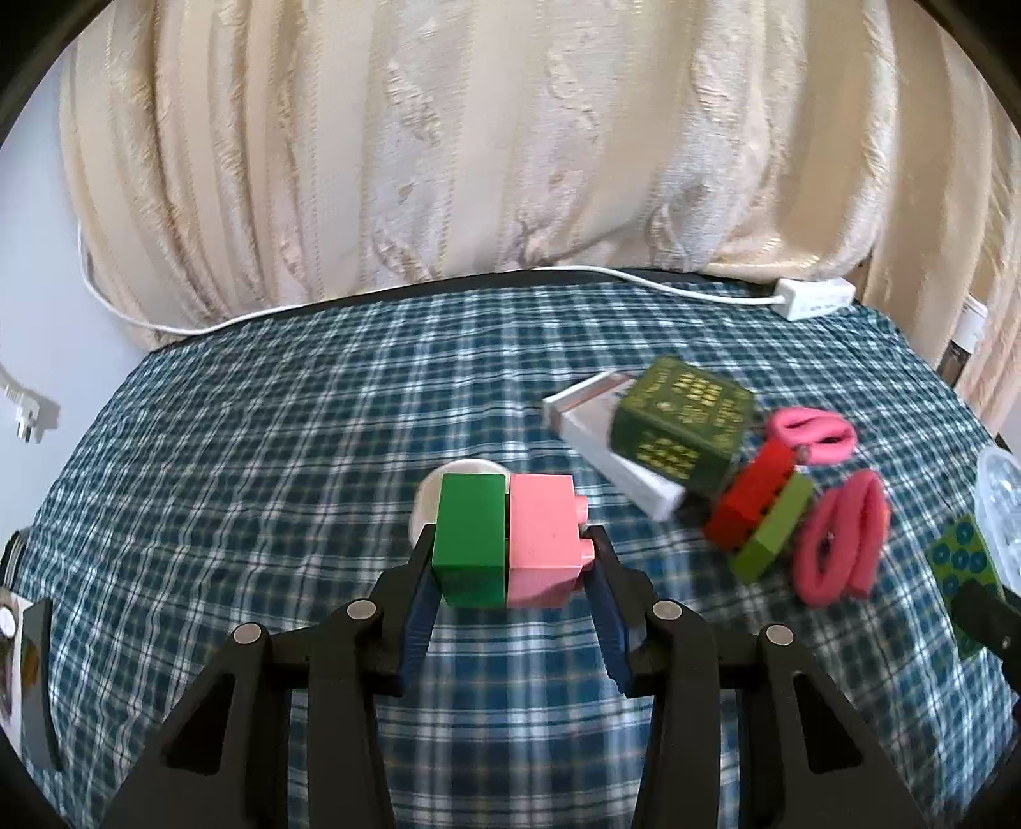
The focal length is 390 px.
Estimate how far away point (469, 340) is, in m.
0.34
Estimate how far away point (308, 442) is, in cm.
25.9
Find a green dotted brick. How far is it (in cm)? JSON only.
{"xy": [469, 548], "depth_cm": 10.0}
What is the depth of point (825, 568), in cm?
14.1
